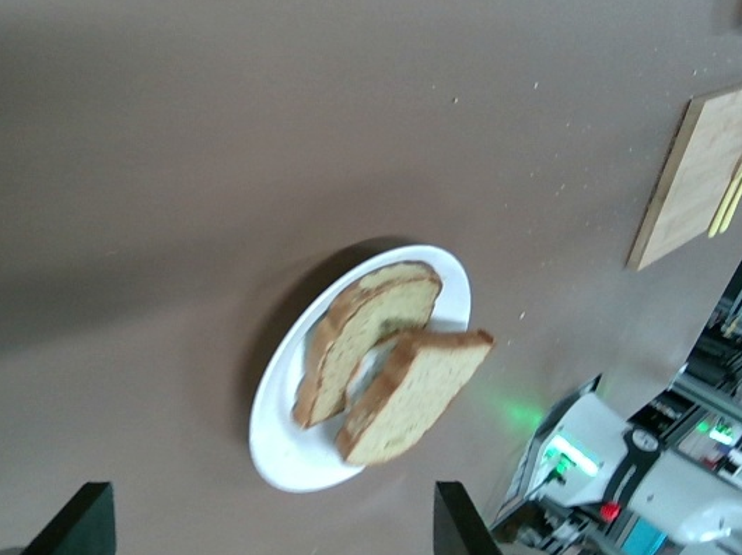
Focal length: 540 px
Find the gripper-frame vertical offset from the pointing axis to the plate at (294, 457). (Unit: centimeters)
Move 9.8 centimetres down.
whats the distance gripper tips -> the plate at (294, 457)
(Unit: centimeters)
Estimated at 28.2 centimetres.
